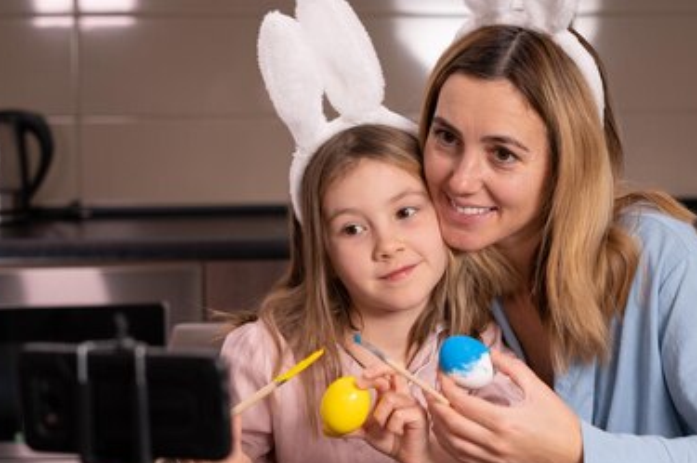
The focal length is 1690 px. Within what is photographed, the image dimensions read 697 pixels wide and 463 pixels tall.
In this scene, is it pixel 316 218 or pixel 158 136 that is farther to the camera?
pixel 158 136

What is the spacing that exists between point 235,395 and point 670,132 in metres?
1.82

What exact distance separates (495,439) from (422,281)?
0.43 m

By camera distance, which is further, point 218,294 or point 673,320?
point 218,294

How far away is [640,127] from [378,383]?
6.62 feet

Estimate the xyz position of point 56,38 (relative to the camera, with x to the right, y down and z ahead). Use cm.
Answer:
(-61, -40, 357)

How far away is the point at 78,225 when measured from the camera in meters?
3.34

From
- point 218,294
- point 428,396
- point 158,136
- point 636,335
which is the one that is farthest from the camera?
point 158,136

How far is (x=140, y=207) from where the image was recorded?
3.59m

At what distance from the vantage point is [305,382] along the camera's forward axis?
2.03 meters

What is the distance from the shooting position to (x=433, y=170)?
1.92 m

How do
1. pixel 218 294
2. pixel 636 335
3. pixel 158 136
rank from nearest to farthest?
pixel 636 335, pixel 218 294, pixel 158 136

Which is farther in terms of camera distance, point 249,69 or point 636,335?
point 249,69

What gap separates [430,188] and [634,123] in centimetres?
174

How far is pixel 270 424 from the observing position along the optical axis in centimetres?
204

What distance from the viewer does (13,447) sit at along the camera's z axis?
3.11 metres

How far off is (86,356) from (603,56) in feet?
8.70

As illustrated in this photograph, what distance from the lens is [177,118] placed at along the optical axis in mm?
3597

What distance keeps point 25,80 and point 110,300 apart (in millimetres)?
730

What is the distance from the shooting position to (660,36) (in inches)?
141

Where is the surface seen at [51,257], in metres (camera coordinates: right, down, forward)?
(-0.53, 0.05, 3.05)

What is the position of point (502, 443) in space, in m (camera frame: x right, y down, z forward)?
(0.14, 0.20, 1.55)

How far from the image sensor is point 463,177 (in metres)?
1.85
